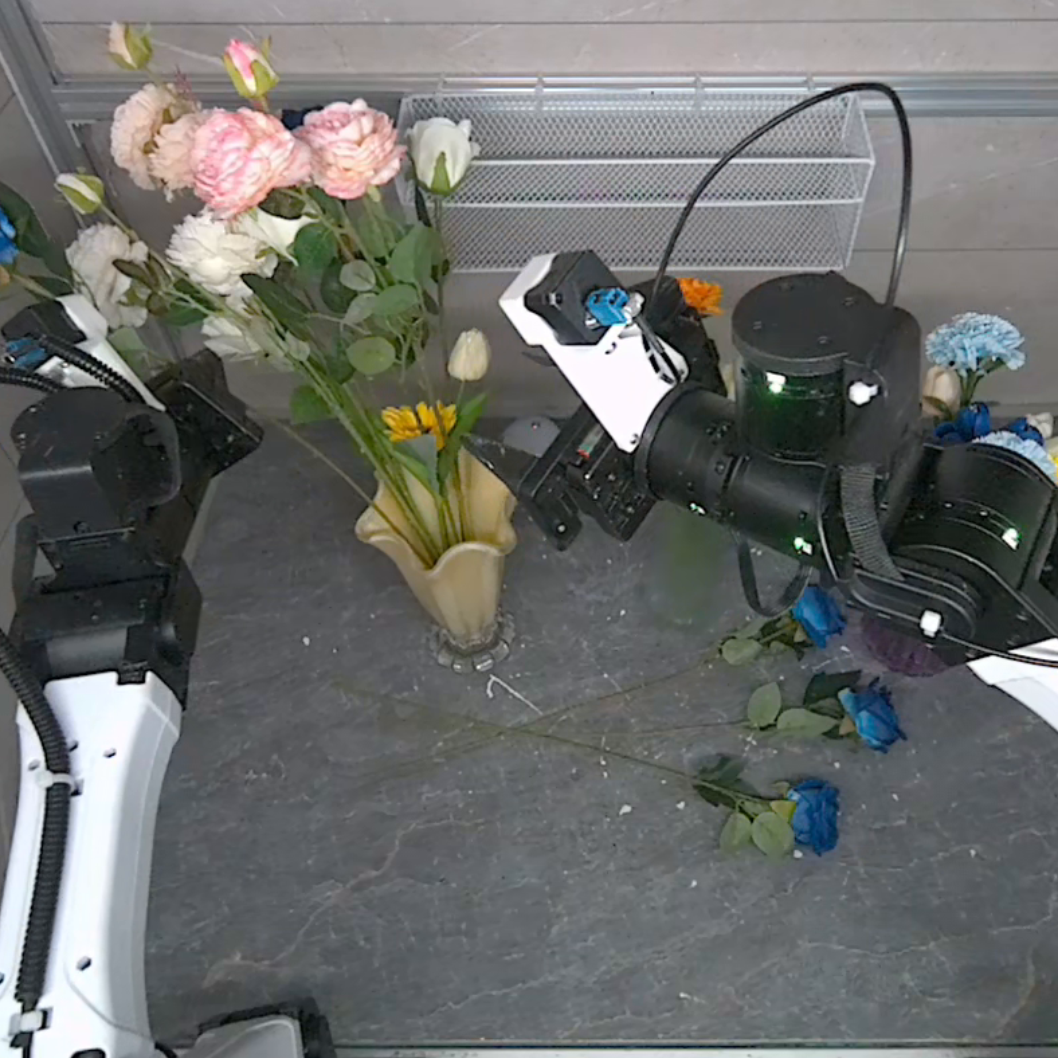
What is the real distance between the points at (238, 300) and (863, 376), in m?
0.560
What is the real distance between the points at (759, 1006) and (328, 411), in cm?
60.5
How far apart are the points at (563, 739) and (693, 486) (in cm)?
56.5
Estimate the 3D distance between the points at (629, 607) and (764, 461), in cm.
66.6
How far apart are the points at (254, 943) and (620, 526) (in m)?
0.594
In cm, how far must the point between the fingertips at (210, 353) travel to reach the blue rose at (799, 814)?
61.5
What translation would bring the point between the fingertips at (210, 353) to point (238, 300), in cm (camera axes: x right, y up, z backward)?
0.0, 4.9, -5.3
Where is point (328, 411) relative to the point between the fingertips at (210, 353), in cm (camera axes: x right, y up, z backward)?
5.5, -3.2, -10.2
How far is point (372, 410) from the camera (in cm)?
86.1
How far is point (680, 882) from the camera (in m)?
0.872
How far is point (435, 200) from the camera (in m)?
0.818
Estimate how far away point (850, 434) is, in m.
0.384
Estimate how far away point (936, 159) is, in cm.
100.6
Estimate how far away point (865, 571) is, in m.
0.395
